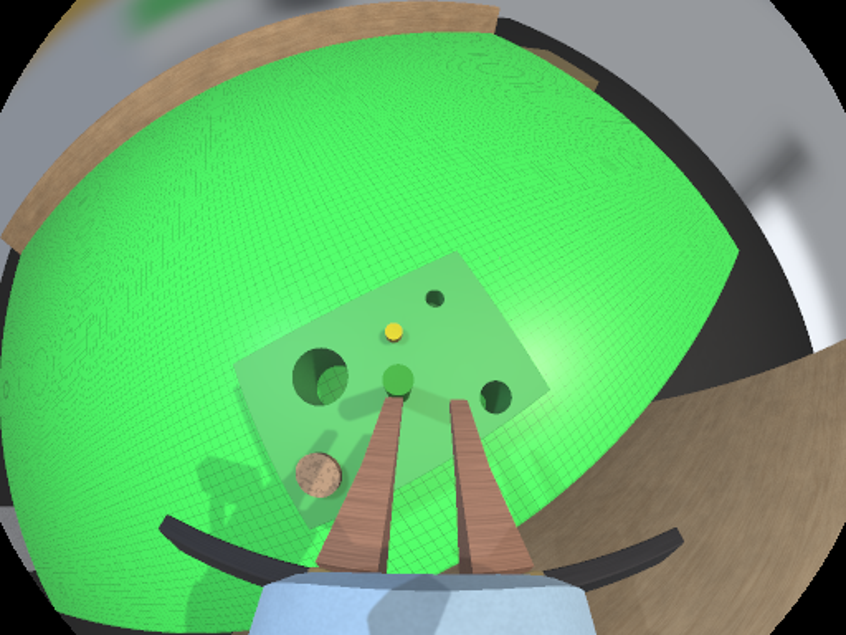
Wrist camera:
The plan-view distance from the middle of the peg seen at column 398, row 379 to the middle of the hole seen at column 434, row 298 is 71 mm.
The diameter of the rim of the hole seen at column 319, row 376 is 39 mm.
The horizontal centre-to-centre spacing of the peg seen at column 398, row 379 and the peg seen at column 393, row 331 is 39 mm.
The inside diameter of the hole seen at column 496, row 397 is 23 mm.
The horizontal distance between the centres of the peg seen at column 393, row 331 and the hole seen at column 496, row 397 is 80 mm.
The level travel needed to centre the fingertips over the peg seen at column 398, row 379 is 16 mm.
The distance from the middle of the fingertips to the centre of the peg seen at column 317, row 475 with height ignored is 75 mm.
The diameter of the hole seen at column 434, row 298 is 14 mm.
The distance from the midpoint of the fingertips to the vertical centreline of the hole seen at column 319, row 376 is 67 mm.
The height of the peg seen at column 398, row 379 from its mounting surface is 56 mm.
